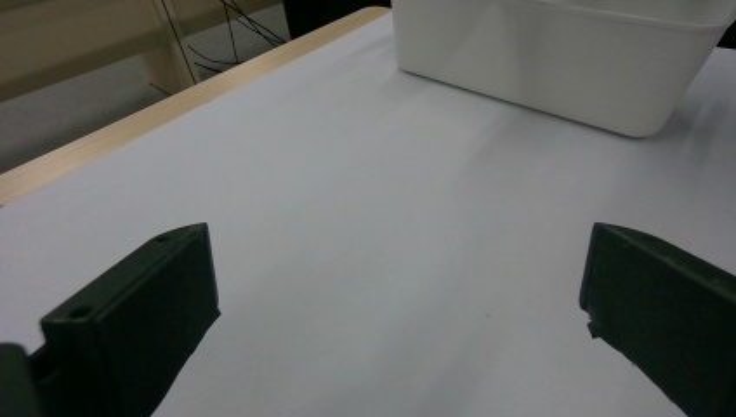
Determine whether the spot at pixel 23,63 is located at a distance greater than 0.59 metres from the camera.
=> Yes
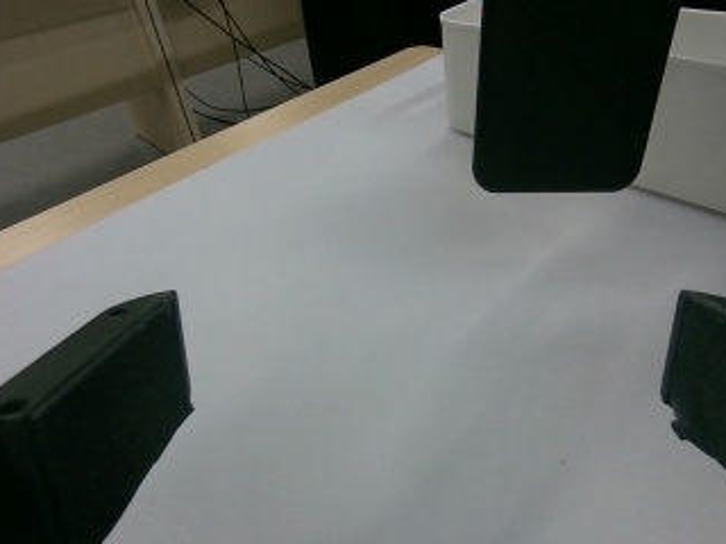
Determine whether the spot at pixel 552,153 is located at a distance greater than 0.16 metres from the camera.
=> Yes
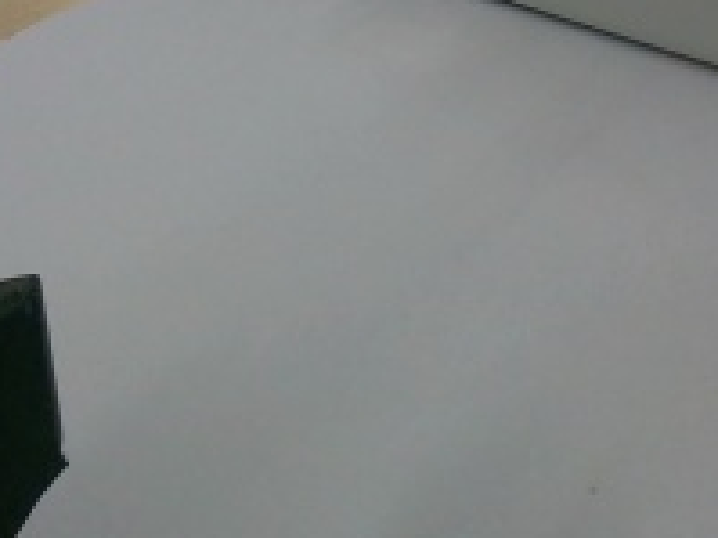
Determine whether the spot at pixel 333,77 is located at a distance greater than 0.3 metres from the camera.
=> Yes
